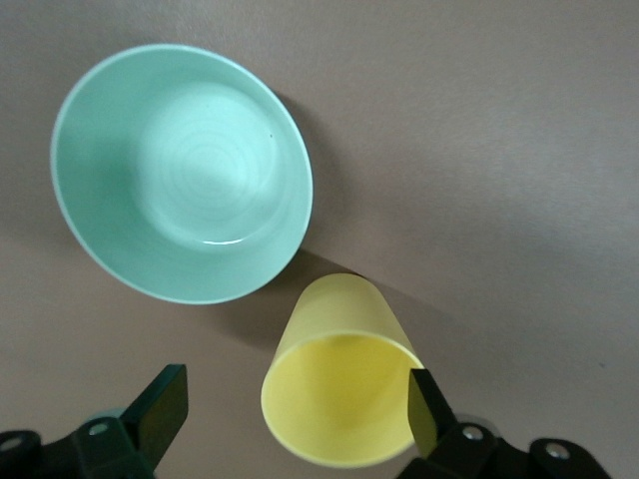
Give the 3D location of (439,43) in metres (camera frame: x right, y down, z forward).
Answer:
(0.059, -0.101, 0.194)

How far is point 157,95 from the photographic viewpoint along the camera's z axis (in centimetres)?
19.7

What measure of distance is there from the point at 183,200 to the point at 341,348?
0.430 ft

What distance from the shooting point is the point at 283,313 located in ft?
0.804

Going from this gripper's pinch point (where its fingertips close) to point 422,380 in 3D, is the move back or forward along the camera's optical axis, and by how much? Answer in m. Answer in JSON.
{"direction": "back", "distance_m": 0.027}

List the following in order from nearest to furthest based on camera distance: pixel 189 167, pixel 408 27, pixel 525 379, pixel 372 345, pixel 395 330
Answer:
pixel 395 330 < pixel 408 27 < pixel 189 167 < pixel 372 345 < pixel 525 379

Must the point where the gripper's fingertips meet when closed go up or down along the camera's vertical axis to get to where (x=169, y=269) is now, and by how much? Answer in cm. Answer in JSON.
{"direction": "up", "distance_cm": 4.8}

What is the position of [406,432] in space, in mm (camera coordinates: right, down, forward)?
(39, 86, 176)

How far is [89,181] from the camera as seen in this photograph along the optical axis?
18.9 cm

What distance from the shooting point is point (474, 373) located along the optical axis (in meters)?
0.258

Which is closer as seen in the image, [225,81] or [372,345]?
[225,81]

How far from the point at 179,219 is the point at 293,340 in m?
0.110

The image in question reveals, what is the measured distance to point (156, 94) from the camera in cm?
19.6

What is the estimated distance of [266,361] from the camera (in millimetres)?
257

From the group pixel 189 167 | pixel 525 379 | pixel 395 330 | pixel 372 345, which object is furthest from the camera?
pixel 525 379

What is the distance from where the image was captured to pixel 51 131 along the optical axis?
0.692ft

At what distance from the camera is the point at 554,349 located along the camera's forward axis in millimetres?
252

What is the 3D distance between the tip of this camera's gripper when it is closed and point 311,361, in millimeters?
63

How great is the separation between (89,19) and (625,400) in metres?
0.400

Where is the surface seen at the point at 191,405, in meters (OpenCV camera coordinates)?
(-0.092, 0.113, 0.269)

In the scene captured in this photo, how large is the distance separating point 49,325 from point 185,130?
0.525 ft

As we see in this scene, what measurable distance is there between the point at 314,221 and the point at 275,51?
0.301ft

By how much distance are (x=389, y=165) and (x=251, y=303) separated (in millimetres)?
119

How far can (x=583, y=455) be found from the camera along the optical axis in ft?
0.312

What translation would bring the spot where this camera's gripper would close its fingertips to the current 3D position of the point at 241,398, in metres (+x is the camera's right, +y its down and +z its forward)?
(-0.046, 0.045, 0.103)

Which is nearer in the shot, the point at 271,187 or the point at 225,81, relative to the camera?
the point at 225,81

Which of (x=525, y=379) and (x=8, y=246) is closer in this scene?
(x=8, y=246)
